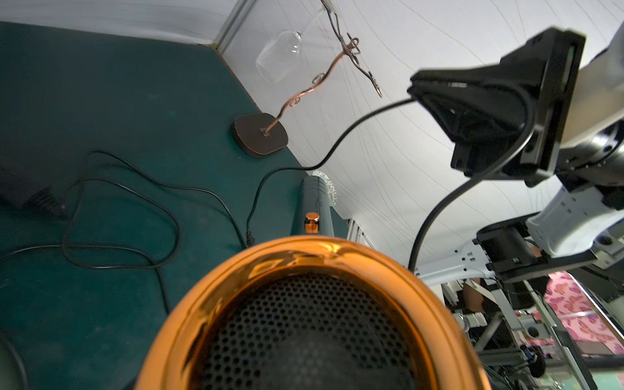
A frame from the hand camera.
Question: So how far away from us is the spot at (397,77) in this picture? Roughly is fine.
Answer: Approx. 61cm.

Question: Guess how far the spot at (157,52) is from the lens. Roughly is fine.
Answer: Approx. 50cm.

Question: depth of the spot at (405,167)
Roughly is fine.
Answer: Approx. 70cm.

